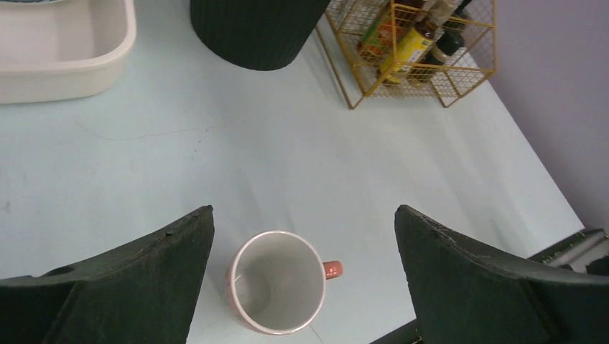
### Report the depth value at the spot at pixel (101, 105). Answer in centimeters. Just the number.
35.8

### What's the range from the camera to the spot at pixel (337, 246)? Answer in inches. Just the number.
15.8

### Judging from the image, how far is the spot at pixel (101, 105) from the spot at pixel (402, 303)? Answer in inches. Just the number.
17.6

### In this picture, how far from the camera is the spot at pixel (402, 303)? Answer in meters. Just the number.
0.404

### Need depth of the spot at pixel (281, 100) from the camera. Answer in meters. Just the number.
0.474

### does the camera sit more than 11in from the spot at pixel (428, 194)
Yep.

